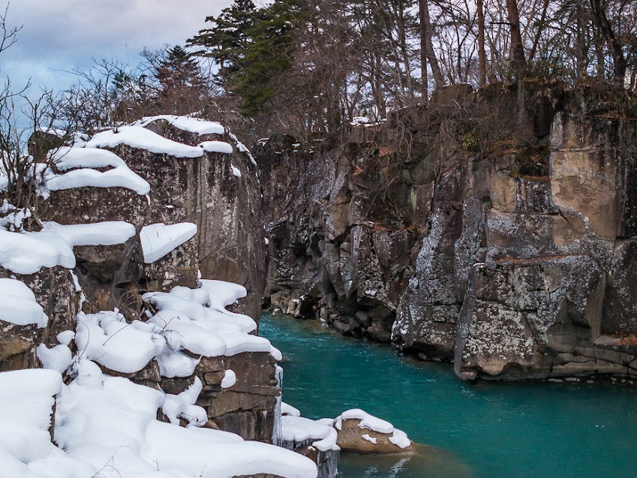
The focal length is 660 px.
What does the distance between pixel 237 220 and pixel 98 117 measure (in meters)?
2.49

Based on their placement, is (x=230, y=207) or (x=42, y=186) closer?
(x=42, y=186)

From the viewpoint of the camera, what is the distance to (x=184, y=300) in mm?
7854

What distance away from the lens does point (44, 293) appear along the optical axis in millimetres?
5725

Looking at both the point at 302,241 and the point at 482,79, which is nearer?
the point at 482,79

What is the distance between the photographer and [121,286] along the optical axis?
295 inches

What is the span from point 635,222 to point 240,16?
22.7m

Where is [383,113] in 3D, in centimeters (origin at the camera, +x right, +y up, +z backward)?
(232, 447, -2358)

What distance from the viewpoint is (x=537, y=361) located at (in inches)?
611

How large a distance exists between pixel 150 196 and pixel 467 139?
39.9 feet

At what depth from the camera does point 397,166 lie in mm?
21780

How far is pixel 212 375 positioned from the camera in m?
7.08

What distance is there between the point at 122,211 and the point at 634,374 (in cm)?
1282

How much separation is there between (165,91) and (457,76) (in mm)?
11267

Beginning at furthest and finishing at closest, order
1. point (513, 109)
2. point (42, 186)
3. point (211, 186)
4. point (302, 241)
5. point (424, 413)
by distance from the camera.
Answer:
point (302, 241) > point (513, 109) > point (424, 413) > point (211, 186) > point (42, 186)

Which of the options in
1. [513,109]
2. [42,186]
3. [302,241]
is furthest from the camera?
[302,241]

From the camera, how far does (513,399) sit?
47.4ft

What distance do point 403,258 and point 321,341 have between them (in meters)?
3.71

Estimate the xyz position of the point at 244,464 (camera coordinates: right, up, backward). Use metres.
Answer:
(-0.60, -1.80, -5.33)

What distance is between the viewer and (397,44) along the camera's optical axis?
78.6 feet

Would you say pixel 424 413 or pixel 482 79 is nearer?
pixel 424 413

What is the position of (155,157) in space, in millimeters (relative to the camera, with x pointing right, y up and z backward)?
(-2164, 1078, -8779)

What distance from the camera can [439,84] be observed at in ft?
68.9
